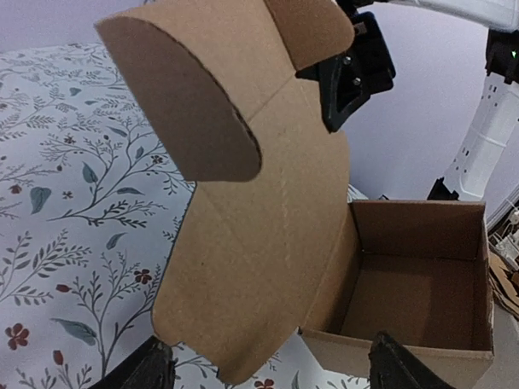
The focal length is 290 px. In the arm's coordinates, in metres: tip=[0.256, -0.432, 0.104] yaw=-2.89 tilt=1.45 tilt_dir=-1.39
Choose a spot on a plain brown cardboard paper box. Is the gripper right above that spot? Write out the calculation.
Plain brown cardboard paper box: at (265, 264)
Where the gripper would land: (238, 375)
Error right in the image ~ -0.006 m, after correcting for the viewing angle (in raw pixels, the point is right of the landing spot)
Error up in the image ~ 0.036 m
Image right, in the arm's axes = (cos(yaw), sin(yaw)) = (cos(-2.89), sin(-2.89)) = (-0.969, -0.249)
Image up, in the arm's axes = (-sin(yaw), cos(yaw)) = (0.249, -0.969)
Move = error right * image right + error up * image up = -0.006 * (-0.969, -0.249) + 0.036 * (0.249, -0.969) = (0.015, -0.033) m
New position = tip + move = (0.256, -0.432) + (0.015, -0.033) = (0.271, -0.465) m
Distance to move = sqrt(0.015**2 + (-0.033)**2) = 0.036 m
Lined up (within 0.02 m)? 0.036 >= 0.02, so no
